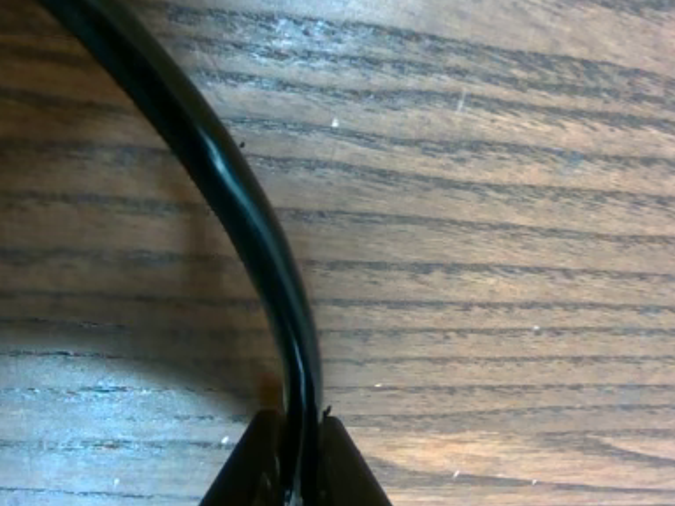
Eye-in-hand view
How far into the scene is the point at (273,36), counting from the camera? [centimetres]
It's 7.0 centimetres away.
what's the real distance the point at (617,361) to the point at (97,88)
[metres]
About 0.114 metres apart.
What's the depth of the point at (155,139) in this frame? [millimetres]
Somewhere near 72 millimetres.
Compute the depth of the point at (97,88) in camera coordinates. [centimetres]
About 6.6 centimetres from the camera.
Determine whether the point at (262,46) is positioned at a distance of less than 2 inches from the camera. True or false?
false
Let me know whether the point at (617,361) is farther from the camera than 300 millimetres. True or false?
false
